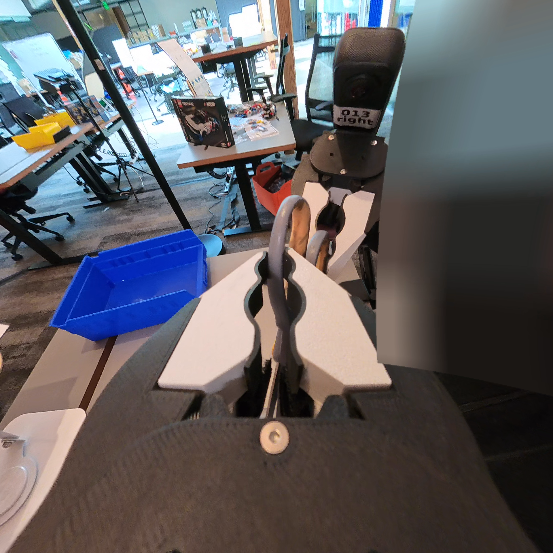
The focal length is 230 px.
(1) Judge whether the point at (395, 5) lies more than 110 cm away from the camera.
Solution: Yes.
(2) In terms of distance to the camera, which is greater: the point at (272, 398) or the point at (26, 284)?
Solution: I think the point at (26, 284).
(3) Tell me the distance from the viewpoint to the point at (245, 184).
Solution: 162.1 cm or so.
